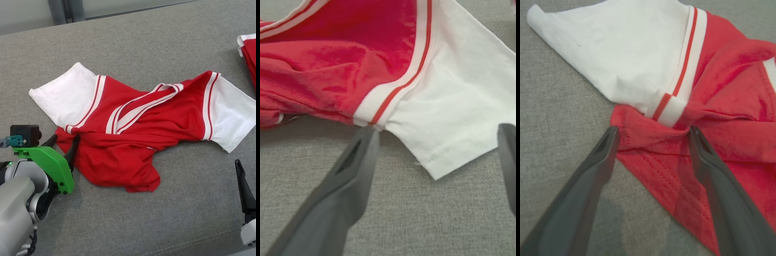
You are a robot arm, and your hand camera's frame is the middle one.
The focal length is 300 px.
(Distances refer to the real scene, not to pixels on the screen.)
Query: distance the spot at (392, 143) and the spot at (389, 39)
Result: 9.0 centimetres
Query: Distance, the spot at (398, 190) to the spot at (377, 47)?
Result: 12.3 centimetres
Query: Are the camera and the spot at (389, 39) more than 20 centimetres apart? Yes or no?
Result: yes
